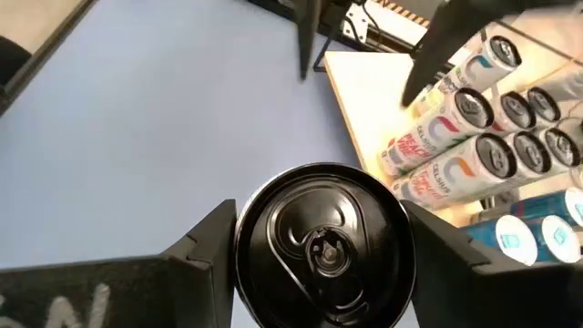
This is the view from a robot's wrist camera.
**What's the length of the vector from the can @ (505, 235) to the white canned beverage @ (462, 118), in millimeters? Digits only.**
128

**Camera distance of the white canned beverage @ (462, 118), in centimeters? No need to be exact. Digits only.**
32

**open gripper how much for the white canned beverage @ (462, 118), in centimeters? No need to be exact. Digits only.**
5

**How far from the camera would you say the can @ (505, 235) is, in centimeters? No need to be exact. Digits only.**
30

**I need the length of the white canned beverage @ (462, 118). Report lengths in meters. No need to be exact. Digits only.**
0.15

